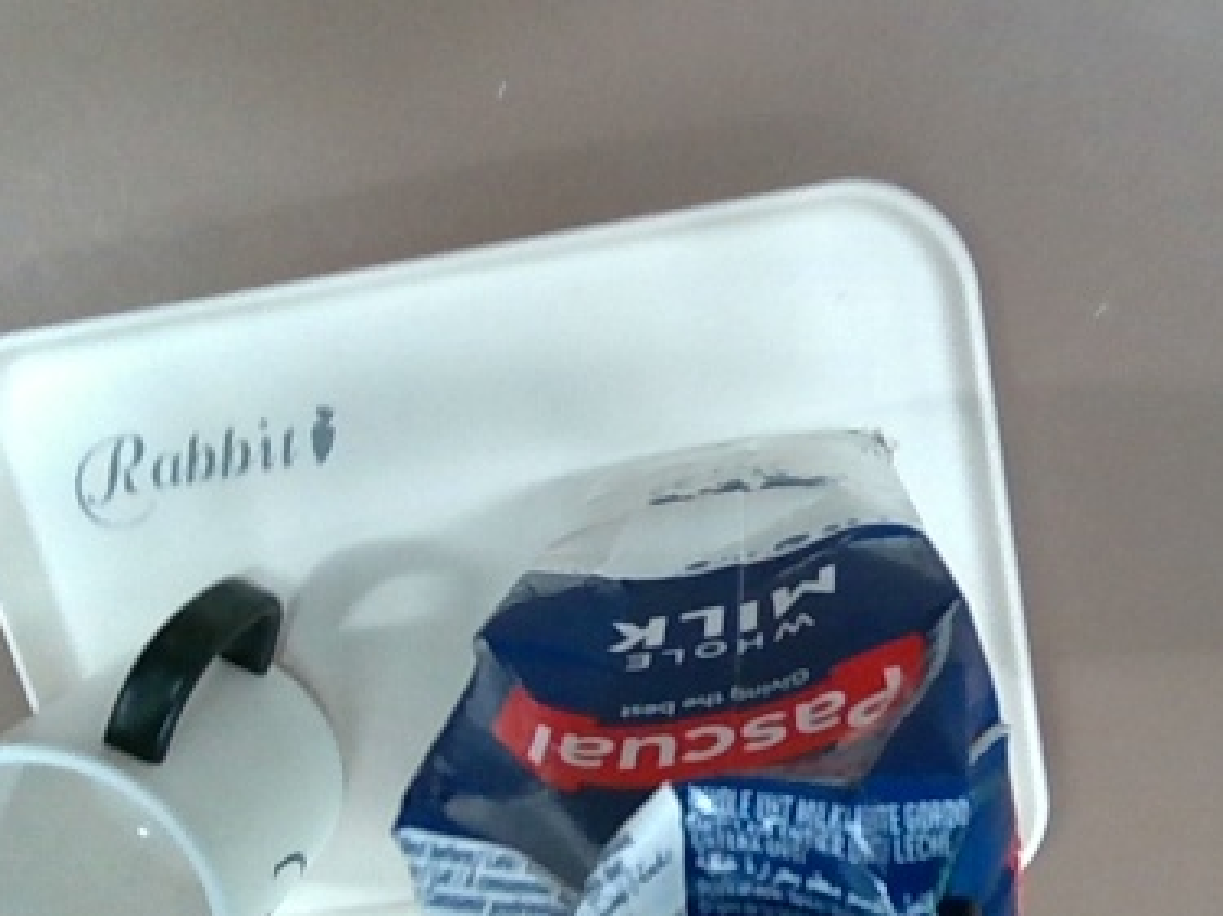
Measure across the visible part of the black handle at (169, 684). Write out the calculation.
Real span: about 5.7 cm
Edges: (105, 741), (273, 595)
Apparent span = sqrt((273 - 105)^2 + (741 - 595)^2) = 223 px
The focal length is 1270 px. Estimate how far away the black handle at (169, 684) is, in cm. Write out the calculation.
Distance from the camera = focal length * real span / apparent span = 1270 * 5.7 / 223 = 32.5 cm
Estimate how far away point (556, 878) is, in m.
0.125
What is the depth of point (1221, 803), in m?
0.388
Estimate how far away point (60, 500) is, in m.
0.382
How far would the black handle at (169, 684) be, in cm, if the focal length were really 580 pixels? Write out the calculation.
Distance from the camera = focal length * real span / apparent span = 580 * 5.7 / 223 = 14.8 cm
